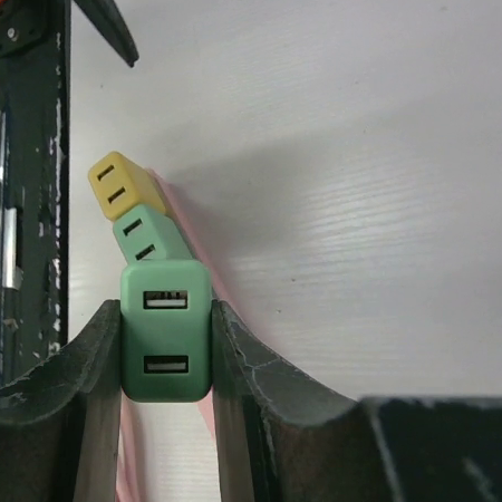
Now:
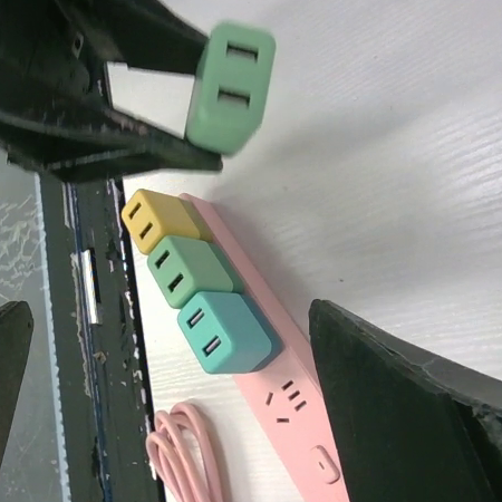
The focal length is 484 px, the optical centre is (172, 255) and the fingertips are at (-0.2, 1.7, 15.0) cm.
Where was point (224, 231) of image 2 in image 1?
[181, 213]
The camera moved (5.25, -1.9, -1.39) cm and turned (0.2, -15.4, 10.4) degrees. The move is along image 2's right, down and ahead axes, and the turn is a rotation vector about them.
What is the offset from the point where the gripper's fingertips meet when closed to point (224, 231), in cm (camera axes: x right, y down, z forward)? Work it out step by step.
In image 1: (181, 213)
Lens distortion: small
With the camera's turn undone = (181, 213) rotated by (-0.2, 15.4, -10.4) degrees = (306, 200)
Disparity in x = 306 - 224 = 82 px
Pixels from centre = 306 - 172 = 134 px
Depth = (focal length × move right - pixels from centre × move ahead) / disparity = (484 × 5.25 - 134 × (-1.39)) / 82 = (2541 - (-186.26)) / 82 = 2727.26 / 82 = 33.3 cm
Right of the camera = (x - centre x) × depth / focal length = (224 - 172) × 33.3 / 484 = 3.6 cm
Down from the camera = (y - centre y) × depth / focal length = (231 - 255) × 33.3 / 484 = -1.7 cm
Offset = (right, down, depth) - fingertips = (3.6, -1.7, 33.3) - (-0.2, 1.7, 15.0) = (3.8, -3.4, 18.3) cm
Between the fingers? no
